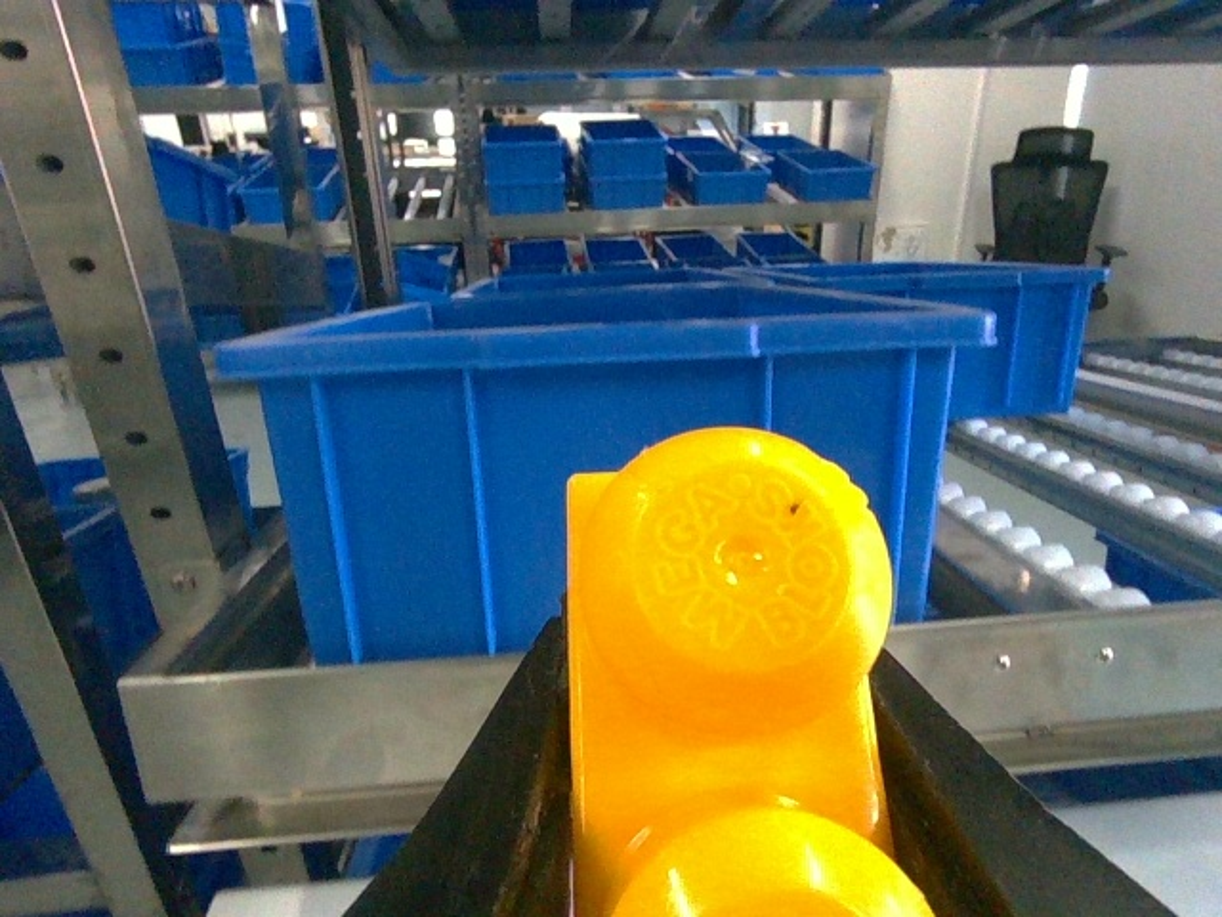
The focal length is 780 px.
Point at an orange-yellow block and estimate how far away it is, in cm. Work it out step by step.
Pixel: (736, 574)
Opposite edges: (567, 678), (871, 670)
Size in the image = √((871 - 567)² + (678 - 670)²) = 304 px
True size ≈ 2.8 cm
Distance from the camera = focal length × true size / size in the image = 780 × 2.8 / 304 = 7.2 cm
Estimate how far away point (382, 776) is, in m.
0.40
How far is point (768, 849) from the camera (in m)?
0.06
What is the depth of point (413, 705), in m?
0.38
